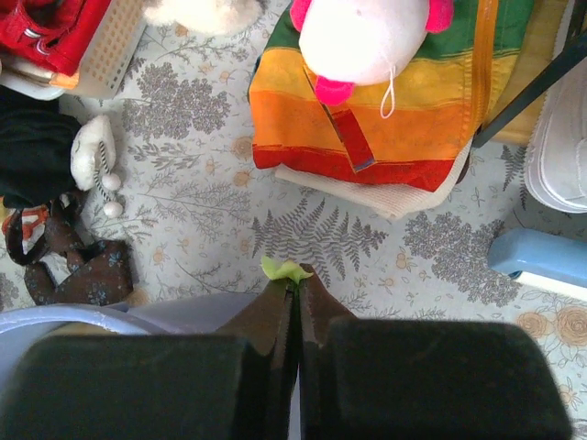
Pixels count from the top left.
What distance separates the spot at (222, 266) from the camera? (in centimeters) 43.7 cm
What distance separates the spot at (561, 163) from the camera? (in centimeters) 28.2 cm
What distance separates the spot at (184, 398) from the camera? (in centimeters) 3.1 cm
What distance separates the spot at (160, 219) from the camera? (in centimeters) 45.9 cm
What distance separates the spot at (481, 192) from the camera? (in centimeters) 37.9 cm
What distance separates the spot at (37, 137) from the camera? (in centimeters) 43.4 cm
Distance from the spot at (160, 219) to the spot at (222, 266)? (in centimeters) 10.4 cm
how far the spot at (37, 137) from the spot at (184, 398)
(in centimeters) 52.3 cm
